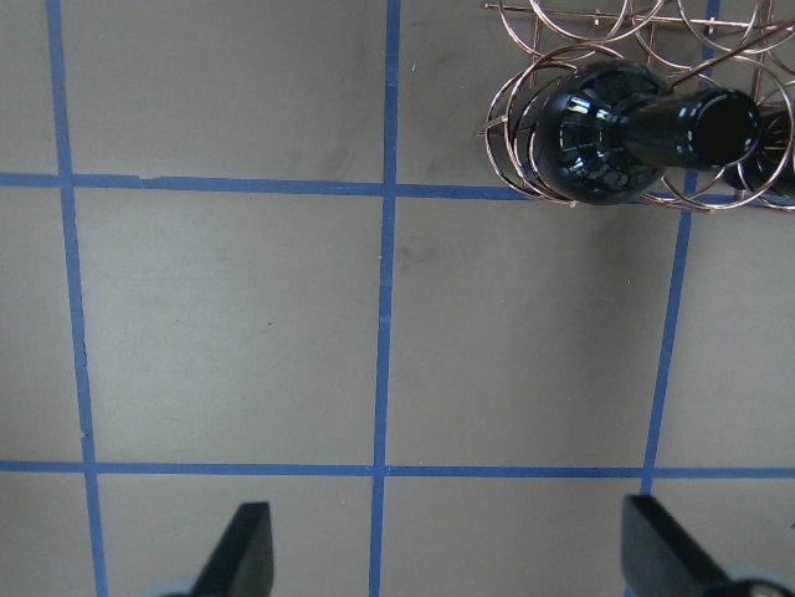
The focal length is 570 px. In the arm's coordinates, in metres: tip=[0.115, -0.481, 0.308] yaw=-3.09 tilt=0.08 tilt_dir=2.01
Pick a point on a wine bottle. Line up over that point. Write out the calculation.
Wine bottle: pixel (614, 124)
Going straight down, the gripper lands at: (404, 306)
Offset right in the image ≈ 0.090 m
Offset up in the image ≈ 0.118 m
Image right, in the arm's axes = (cos(yaw), sin(yaw)) = (cos(-3.09), sin(-3.09)) = (-0.999, -0.052)
Image up, in the arm's axes = (-sin(yaw), cos(yaw)) = (0.052, -0.999)
Move = offset right × image right + offset up × image up = 0.090 × (-0.999, -0.052) + 0.118 × (0.052, -0.999) = (-0.084, -0.123) m
Target = tip + move = (0.115, -0.481) + (-0.084, -0.123) = (0.031, -0.604) m
Distance to move = √((-0.084)² + (-0.123)²) = 0.149 m
Lined up already (within 0.02 m)? 0.149 ≥ 0.02, so no
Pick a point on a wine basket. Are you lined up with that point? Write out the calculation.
Wine basket: pixel (763, 36)
Going straight down, the gripper lands at: (404, 306)
Offset right in the image ≈ 0.193 m
Offset up in the image ≈ 0.169 m
Image right, in the arm's axes = (cos(yaw), sin(yaw)) = (cos(-3.09), sin(-3.09)) = (-0.999, -0.052)
Image up, in the arm's axes = (-sin(yaw), cos(yaw)) = (0.052, -0.999)
Move = offset right × image right + offset up × image up = 0.193 × (-0.999, -0.052) + 0.169 × (0.052, -0.999) = (-0.184, -0.179) m
Target = tip + move = (0.115, -0.481) + (-0.184, -0.179) = (-0.069, -0.660) m
Distance to move = √((-0.184)² + (-0.179)²) = 0.257 m
Lined up (within 0.02 m)? 0.257 ≥ 0.02, so no
